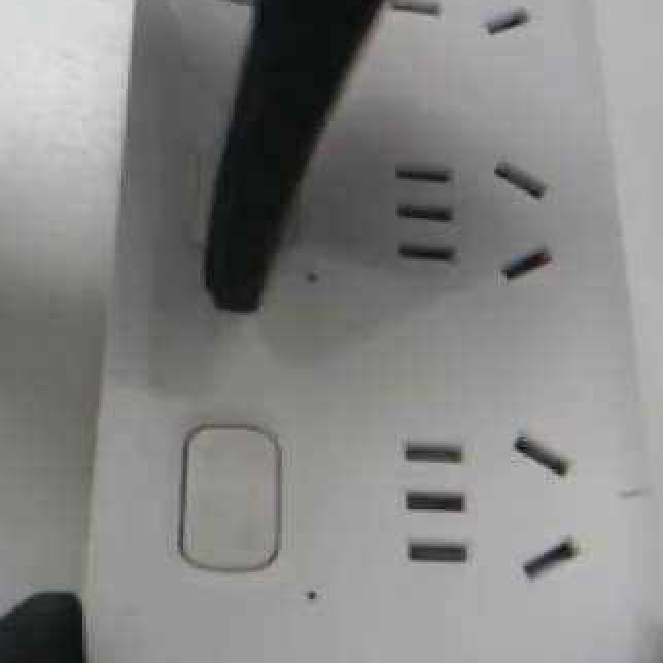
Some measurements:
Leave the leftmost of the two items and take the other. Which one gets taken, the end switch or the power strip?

the power strip

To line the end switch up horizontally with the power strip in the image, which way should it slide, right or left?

right

